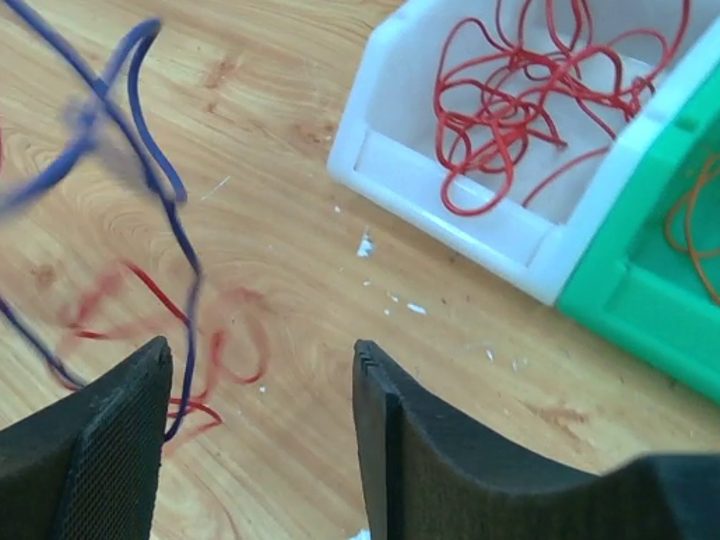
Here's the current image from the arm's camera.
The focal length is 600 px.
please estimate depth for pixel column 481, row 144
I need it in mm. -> 323 millimeters
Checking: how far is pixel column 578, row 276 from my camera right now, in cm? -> 23.6 centimeters
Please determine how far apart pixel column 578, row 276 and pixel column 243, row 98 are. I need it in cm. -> 22.8 centimeters
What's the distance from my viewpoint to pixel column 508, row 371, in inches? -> 10.3 inches
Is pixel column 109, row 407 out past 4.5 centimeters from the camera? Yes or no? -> yes
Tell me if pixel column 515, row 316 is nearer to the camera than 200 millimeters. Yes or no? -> no
